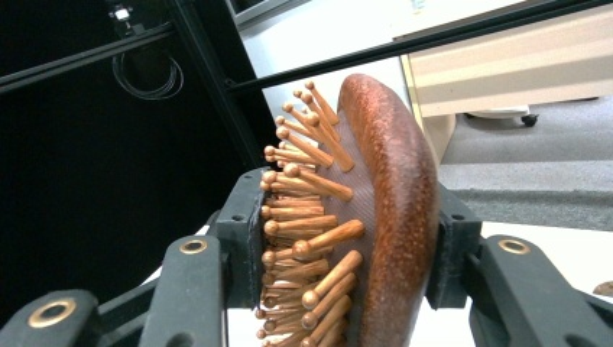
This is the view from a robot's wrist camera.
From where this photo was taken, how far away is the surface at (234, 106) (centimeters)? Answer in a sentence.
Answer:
The surface at (234, 106) appears at a camera distance of 140.9 cm.
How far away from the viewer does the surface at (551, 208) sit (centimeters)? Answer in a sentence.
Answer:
The estimated depth of the surface at (551, 208) from the camera is 109.0 cm.
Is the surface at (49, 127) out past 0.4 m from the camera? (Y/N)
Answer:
Y.
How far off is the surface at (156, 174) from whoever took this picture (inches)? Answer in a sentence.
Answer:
Seen from the camera, the surface at (156, 174) lies at a depth of 51.9 in.
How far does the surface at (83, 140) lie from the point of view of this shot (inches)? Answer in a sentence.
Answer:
In camera coordinates, the surface at (83, 140) has a depth of 44.0 in.
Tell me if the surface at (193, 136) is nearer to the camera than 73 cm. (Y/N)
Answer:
N.
